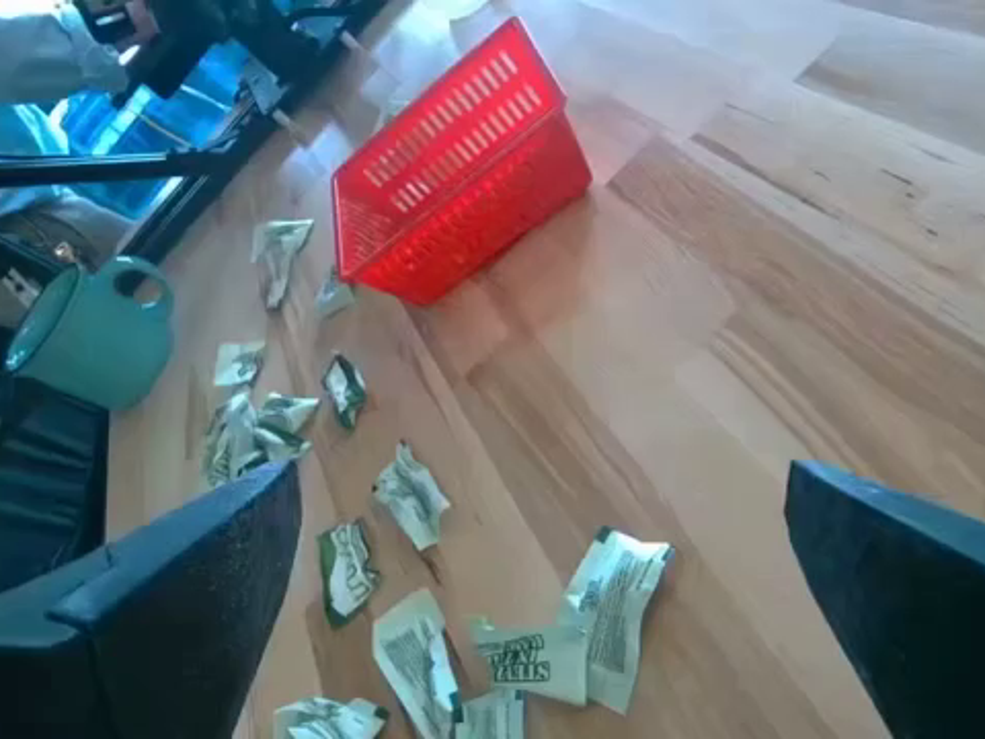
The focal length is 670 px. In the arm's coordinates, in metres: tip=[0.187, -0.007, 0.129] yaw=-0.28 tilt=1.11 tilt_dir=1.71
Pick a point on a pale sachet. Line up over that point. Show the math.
Pale sachet: pixel (622, 567)
Going straight down, the gripper lands at: (821, 644)
Gap right in the image ≈ -0.061 m
Gap up in the image ≈ 0.035 m
Image right, in the arm's axes = (cos(yaw), sin(yaw)) = (cos(-0.28), sin(-0.28)) = (0.961, -0.276)
Image up, in the arm's axes = (-sin(yaw), cos(yaw)) = (0.276, 0.961)
Move = gap right × image right + gap up × image up = -0.061 × (0.961, -0.276) + 0.035 × (0.276, 0.961) = (-0.049, 0.050) m
Target = tip + move = (0.187, -0.007) + (-0.049, 0.050) = (0.138, 0.043) m
Length of the move = √((-0.049)² + 0.050²) = 0.070 m
Lined up before the move (within 0.02 m)? 0.070 ≥ 0.02, so no
